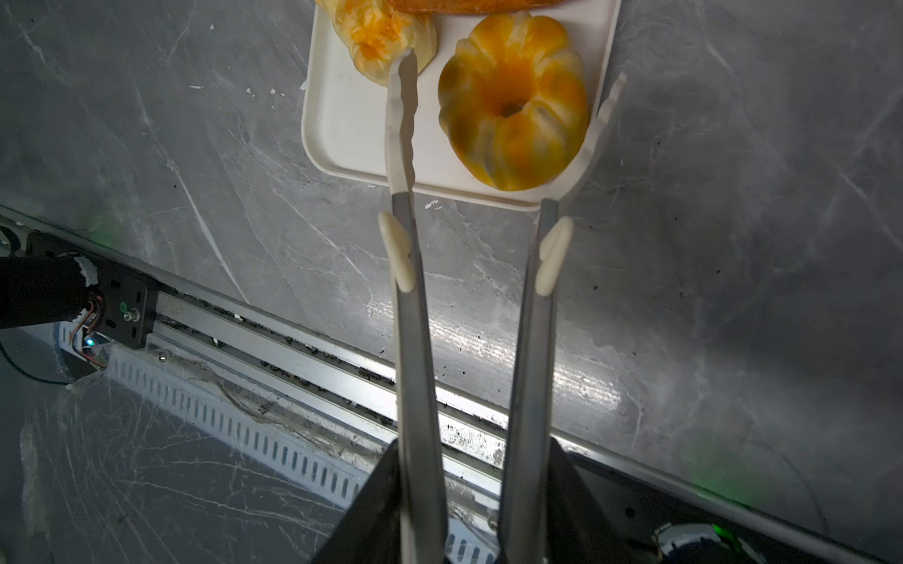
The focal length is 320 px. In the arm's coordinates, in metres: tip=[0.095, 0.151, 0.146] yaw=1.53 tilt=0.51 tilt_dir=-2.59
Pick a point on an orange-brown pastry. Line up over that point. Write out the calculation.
Orange-brown pastry: pixel (512, 89)
Spot straight below the gripper: (469, 453)
Error right in the picture ≈ -0.005 m, after correcting for the viewing angle (in raw pixels, the point is right of the landing spot)
Error up in the picture ≈ 0.148 m
Picture right, in the arm's axes = (cos(yaw), sin(yaw)) = (cos(1.53), sin(1.53)) = (0.041, 0.999)
Picture up, in the arm's axes = (-sin(yaw), cos(yaw)) = (-0.999, 0.041)
Move = error right · picture right + error up · picture up = -0.005 · (0.041, 0.999) + 0.148 · (-0.999, 0.041) = (-0.148, 0.001) m
Goal = tip + move = (0.095, 0.151) + (-0.148, 0.001) = (-0.053, 0.152) m
Length of the move = √((-0.148)² + 0.001²) = 0.148 m
Already lined up (within 0.02 m)? 0.148 ≥ 0.02, so no
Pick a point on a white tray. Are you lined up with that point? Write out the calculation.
White tray: pixel (343, 118)
Spot straight below the gripper: (469, 453)
Error right in the picture ≈ -0.148 m
Error up in the picture ≈ 0.158 m
Picture right, in the arm's axes = (cos(yaw), sin(yaw)) = (cos(1.53), sin(1.53)) = (0.041, 0.999)
Picture up, in the arm's axes = (-sin(yaw), cos(yaw)) = (-0.999, 0.041)
Move = error right · picture right + error up · picture up = -0.148 · (0.041, 0.999) + 0.158 · (-0.999, 0.041) = (-0.164, -0.141) m
Goal = tip + move = (0.095, 0.151) + (-0.164, -0.141) = (-0.069, 0.010) m
Length of the move = √((-0.164)² + (-0.141)²) = 0.216 m
Lined up (within 0.02 m)? 0.216 ≥ 0.02, so no
